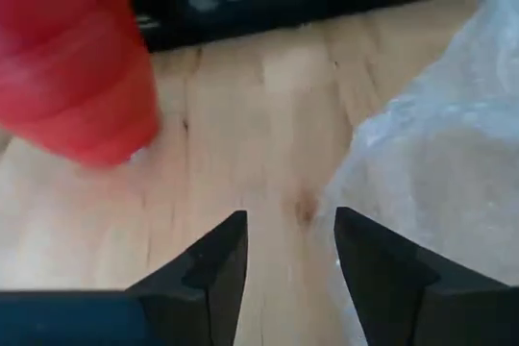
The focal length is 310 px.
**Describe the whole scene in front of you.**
My two dark gripper fingers reach in from the bottom of the view, over a light wooden surface. A rounded red object is at the upper left, and a translucent, crinkled plastic sheet or bag covers much of the right side. Part of something black runs along the top edge, and the image is somewhat blurry.

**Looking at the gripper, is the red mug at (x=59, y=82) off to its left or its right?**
left

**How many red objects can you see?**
Just one.

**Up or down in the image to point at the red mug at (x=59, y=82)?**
up

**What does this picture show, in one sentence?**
It shows a gripper's dark fingers above a light wooden surface, with a red object on the left and crinkled translucent plastic on the right.

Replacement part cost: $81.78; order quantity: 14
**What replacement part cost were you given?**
$81.78

